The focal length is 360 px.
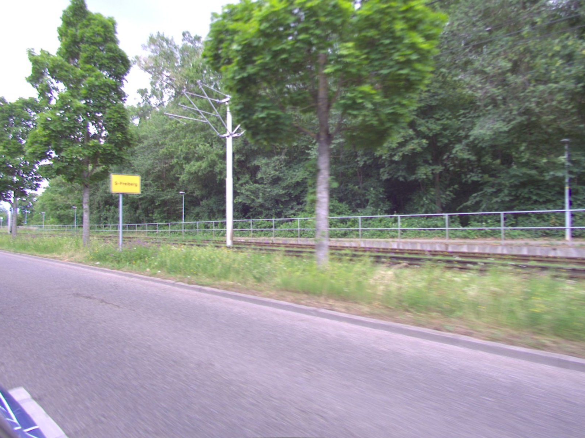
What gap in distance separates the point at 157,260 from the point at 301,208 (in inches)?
783

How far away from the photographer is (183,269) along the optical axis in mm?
9194

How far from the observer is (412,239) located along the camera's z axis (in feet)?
63.5

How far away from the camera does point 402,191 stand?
2923 centimetres

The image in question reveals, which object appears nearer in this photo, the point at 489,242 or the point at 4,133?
the point at 489,242

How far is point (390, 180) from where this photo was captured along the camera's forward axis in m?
19.6

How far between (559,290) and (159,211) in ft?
143

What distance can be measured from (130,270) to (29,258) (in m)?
8.61

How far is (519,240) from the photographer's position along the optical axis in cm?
1603

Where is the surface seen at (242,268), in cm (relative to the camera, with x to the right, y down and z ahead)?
(-120, 115, 868)

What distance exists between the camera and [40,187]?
25578 mm

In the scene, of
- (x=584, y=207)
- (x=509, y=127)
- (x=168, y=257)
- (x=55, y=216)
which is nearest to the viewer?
(x=168, y=257)

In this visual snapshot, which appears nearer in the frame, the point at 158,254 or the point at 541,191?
the point at 158,254

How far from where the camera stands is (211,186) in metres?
33.0

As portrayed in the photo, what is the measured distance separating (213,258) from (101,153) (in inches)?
358

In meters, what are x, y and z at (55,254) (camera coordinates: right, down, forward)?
(-10.14, 1.49, 15.54)

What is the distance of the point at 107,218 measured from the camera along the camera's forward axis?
49.3 metres

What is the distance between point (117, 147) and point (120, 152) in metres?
0.34

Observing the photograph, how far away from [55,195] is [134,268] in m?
64.3

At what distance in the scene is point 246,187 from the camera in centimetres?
2877

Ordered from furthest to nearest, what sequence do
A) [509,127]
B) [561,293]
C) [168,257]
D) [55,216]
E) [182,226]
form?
1. [55,216]
2. [182,226]
3. [509,127]
4. [168,257]
5. [561,293]

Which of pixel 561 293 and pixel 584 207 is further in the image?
pixel 584 207

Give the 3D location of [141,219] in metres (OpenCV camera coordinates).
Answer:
(-16.88, 0.08, 40.72)
